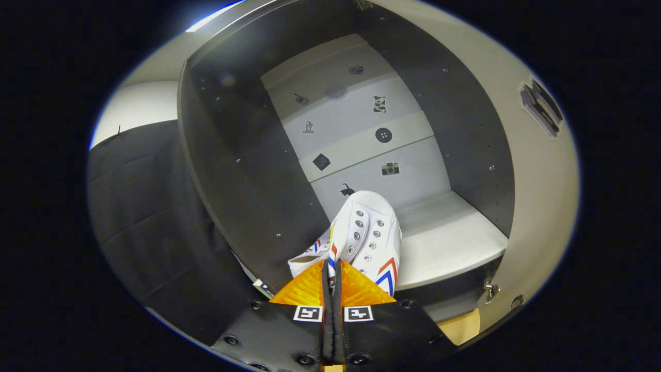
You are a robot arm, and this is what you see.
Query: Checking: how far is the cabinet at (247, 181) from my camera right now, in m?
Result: 0.240 metres
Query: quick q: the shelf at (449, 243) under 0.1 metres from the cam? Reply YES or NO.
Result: NO
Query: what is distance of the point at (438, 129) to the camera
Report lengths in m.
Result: 0.269 metres
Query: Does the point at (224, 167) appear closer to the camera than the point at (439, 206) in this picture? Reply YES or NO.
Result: YES
